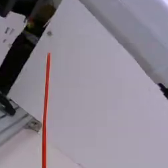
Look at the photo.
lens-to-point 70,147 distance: 33.5 inches
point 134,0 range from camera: 9.4 inches
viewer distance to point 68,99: 32.7 inches
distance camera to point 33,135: 33.1 inches
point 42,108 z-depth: 33.6 inches
